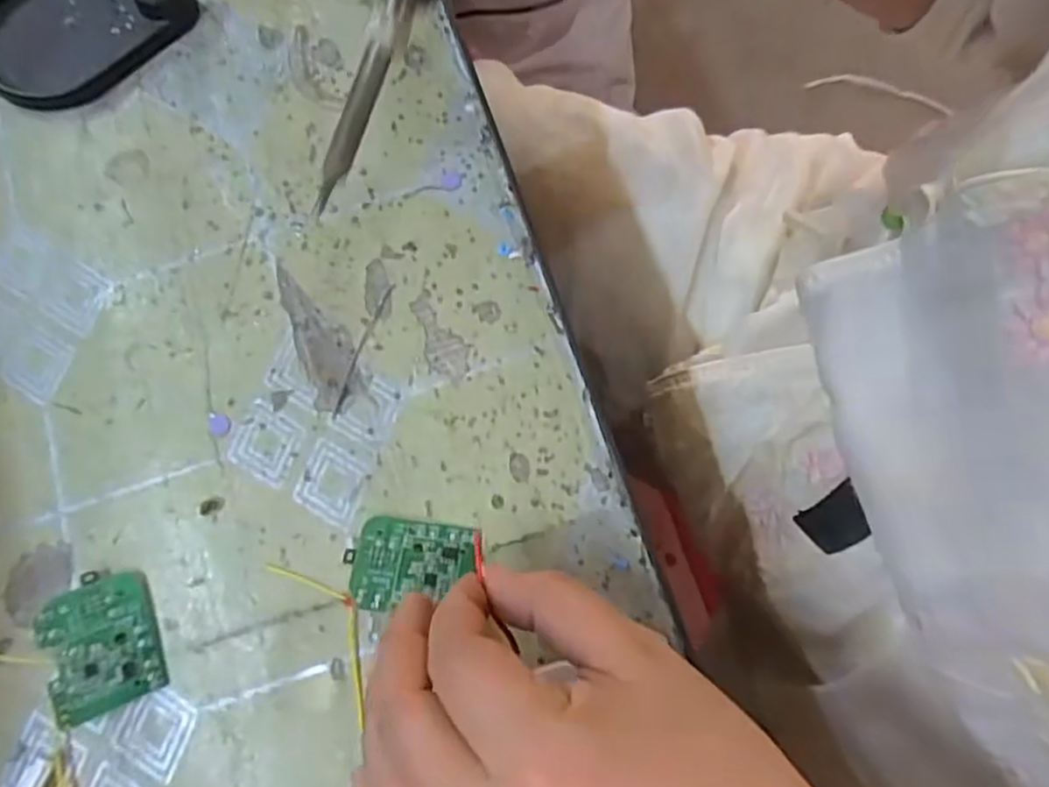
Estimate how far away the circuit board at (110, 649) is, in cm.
24.4
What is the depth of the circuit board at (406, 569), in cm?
24.8
